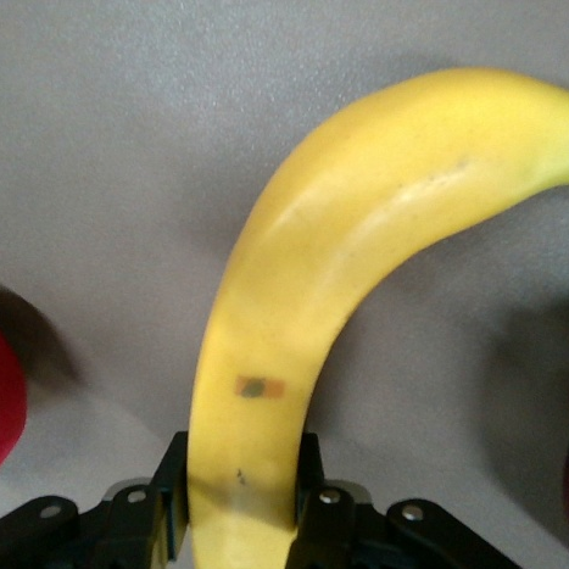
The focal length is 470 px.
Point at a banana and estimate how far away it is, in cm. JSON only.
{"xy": [447, 146], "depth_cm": 9.5}
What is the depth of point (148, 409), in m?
0.170
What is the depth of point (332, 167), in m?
0.099
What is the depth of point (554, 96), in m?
0.098
